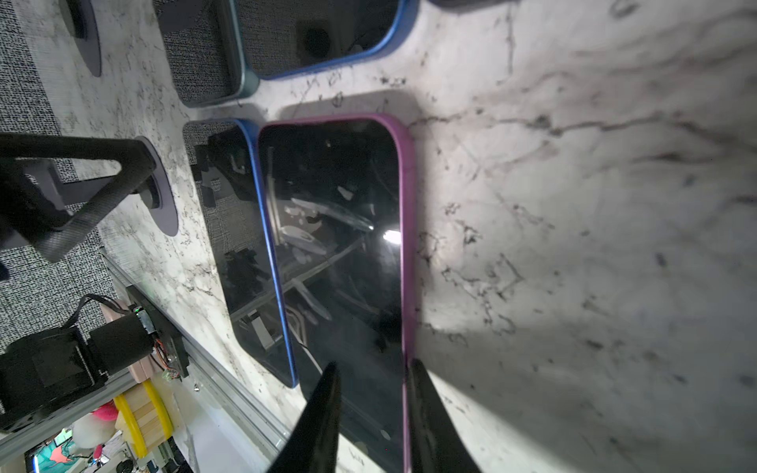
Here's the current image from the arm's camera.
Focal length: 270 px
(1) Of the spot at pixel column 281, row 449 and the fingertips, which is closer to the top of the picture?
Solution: The fingertips.
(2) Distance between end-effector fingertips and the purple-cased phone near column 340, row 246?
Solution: Roughly 4.5 centimetres.
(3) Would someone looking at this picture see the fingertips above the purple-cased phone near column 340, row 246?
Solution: No.
